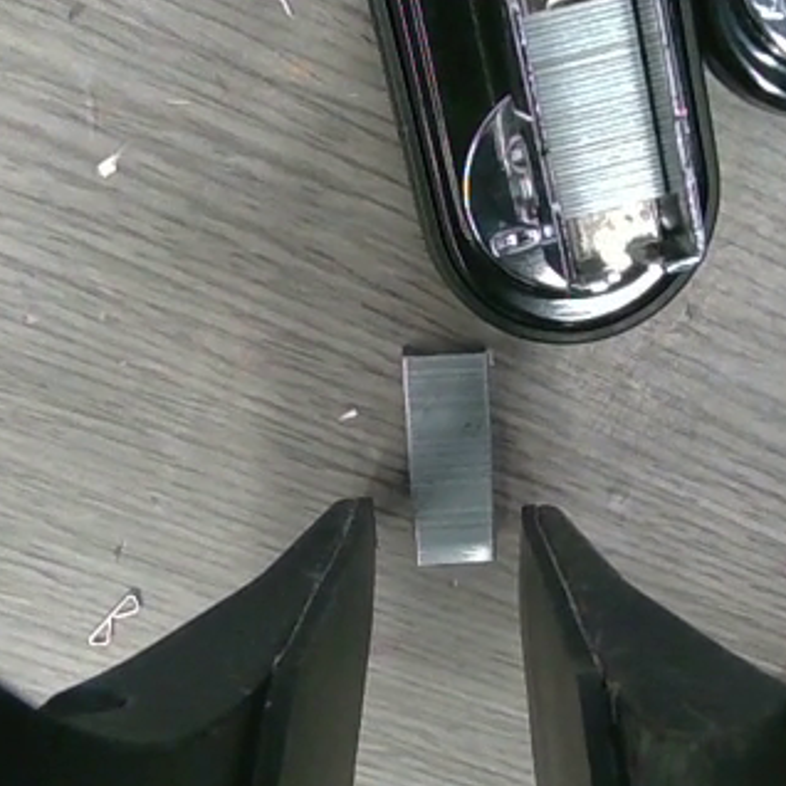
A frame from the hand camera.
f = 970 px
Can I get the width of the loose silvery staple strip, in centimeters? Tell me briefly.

Somewhere near 1.3 cm.

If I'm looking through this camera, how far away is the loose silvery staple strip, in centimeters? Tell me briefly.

Around 14.9 cm.

